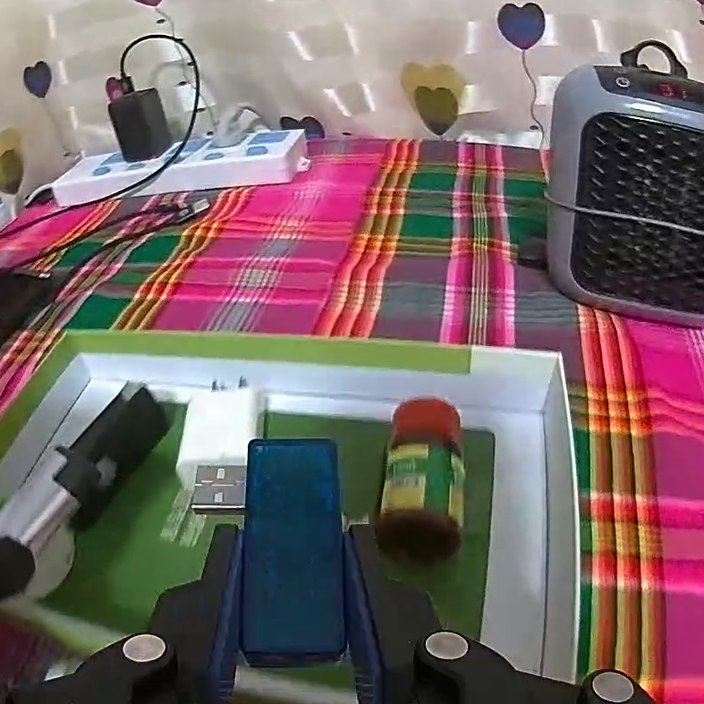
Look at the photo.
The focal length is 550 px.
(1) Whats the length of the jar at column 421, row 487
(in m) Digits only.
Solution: 0.062
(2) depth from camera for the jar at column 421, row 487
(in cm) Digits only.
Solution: 17.4
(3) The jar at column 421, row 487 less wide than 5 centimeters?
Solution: yes
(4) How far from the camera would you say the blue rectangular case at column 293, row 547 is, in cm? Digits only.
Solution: 11.4
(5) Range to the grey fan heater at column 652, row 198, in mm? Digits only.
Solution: 206
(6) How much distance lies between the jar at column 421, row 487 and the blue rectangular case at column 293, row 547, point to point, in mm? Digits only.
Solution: 73
